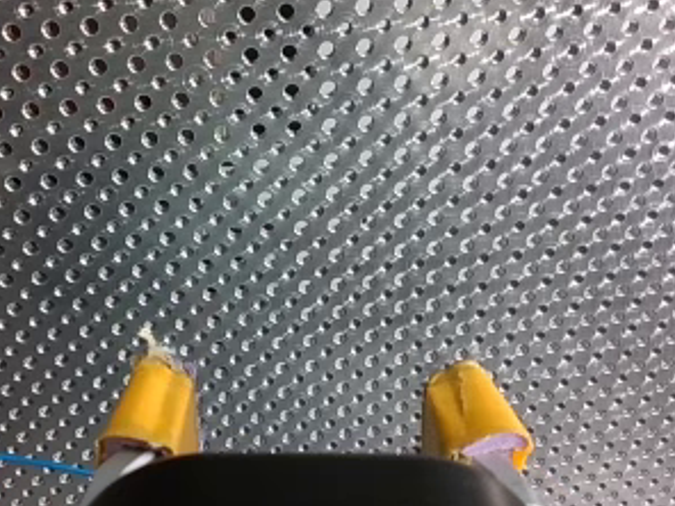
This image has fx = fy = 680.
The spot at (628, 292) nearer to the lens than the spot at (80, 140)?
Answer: no
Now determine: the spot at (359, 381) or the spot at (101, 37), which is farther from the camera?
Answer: spot at (359, 381)
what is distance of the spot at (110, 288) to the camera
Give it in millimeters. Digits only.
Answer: 414
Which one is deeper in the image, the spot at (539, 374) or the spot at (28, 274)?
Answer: spot at (539, 374)
